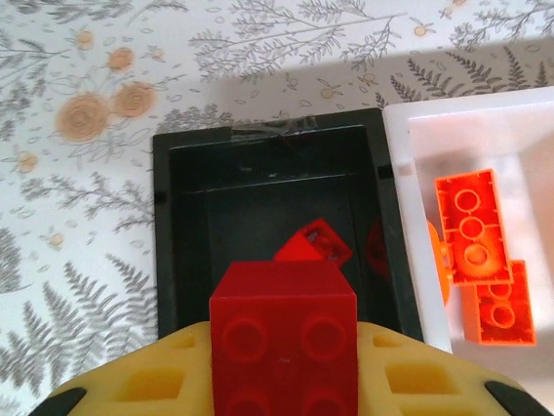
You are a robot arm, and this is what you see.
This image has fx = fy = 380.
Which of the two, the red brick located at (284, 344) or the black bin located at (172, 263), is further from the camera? the black bin
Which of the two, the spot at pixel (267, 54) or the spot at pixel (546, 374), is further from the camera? the spot at pixel (267, 54)
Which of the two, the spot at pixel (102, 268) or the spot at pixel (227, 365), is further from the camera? the spot at pixel (102, 268)
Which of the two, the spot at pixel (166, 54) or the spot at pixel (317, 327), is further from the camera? the spot at pixel (166, 54)
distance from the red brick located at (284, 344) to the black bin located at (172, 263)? about 4.7 in
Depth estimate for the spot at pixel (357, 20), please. about 11.5 in
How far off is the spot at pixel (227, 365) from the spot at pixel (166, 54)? about 11.1 in
